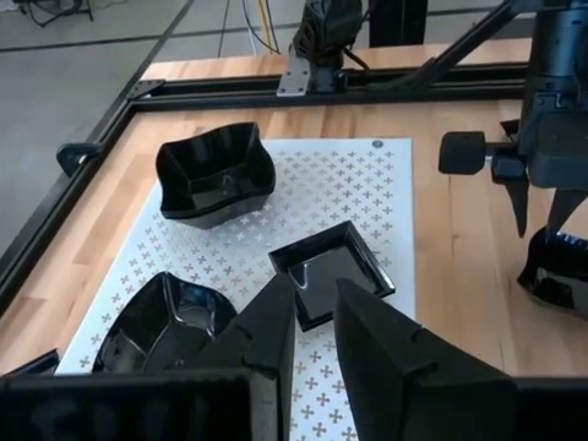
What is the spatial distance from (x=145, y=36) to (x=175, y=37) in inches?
11.61

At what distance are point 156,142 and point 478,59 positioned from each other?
0.566m

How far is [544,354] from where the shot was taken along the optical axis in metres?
0.371

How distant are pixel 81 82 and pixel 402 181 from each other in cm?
303.1

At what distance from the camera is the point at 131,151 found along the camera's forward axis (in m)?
0.663

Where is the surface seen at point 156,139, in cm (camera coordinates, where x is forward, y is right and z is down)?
(67.5, -23.8, -14.0)

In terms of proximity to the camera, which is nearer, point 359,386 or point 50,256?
point 359,386

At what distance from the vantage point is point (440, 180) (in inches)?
20.70

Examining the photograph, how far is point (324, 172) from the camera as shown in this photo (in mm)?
345

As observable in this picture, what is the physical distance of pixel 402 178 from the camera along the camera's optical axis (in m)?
0.328

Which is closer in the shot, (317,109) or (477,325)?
(477,325)

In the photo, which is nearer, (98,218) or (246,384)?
(246,384)

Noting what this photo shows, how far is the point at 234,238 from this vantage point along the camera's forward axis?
0.311 meters

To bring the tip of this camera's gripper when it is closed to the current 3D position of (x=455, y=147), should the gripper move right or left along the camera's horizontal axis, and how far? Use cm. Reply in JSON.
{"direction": "right", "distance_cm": 14.1}

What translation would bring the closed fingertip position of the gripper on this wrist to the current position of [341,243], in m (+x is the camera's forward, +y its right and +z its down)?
(0.171, 0.027, -0.004)

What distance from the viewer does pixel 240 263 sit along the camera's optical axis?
29.4 centimetres

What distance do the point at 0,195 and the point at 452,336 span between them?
241.3 cm

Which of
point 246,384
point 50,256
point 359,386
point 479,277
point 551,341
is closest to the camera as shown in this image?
point 246,384

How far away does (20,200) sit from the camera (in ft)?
6.572

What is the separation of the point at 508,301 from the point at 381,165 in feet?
0.672

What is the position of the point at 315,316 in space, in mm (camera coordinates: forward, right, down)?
(245, 13, 59)

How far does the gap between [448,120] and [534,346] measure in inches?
13.69

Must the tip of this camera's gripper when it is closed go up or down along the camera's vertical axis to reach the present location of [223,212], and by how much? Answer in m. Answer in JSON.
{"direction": "up", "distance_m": 0.026}

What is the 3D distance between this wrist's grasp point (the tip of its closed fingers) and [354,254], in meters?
0.166

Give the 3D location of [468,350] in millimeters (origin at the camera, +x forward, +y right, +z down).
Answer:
(382, 166, 125)

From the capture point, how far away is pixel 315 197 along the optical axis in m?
0.327

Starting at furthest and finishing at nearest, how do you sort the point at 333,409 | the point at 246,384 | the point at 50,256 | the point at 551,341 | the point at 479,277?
the point at 50,256 > the point at 479,277 > the point at 551,341 > the point at 333,409 > the point at 246,384
